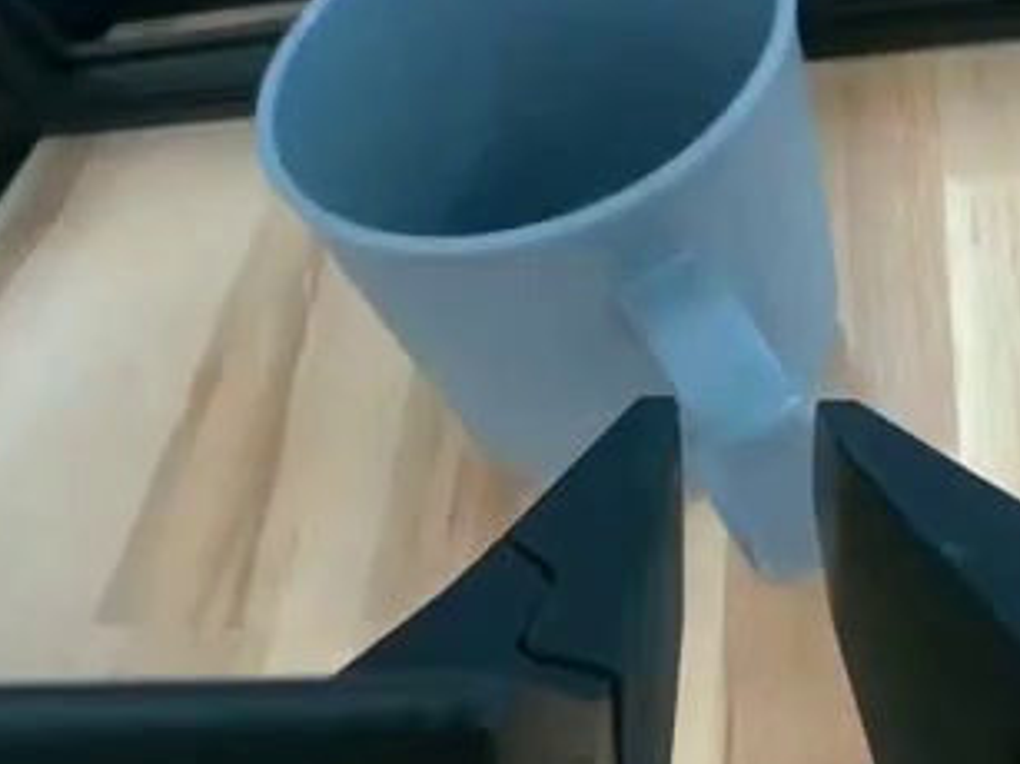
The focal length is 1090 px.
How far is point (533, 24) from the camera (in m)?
0.204
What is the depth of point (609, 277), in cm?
15.0
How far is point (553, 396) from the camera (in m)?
0.171
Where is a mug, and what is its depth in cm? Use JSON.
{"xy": [536, 117], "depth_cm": 21.5}
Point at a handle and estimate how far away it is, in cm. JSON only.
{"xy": [745, 400], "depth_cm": 13.9}
